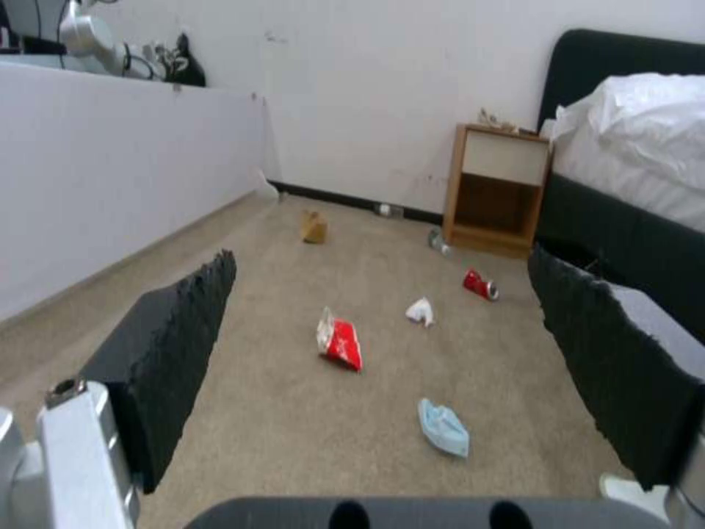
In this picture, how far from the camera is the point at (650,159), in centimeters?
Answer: About 97 cm
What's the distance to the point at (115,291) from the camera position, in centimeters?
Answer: About 97 cm
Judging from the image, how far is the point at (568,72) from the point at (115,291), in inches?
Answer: About 80 in
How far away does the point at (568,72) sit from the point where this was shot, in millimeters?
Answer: About 1740 mm
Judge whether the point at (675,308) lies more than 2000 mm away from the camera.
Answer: No
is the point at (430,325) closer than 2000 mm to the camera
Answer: Yes
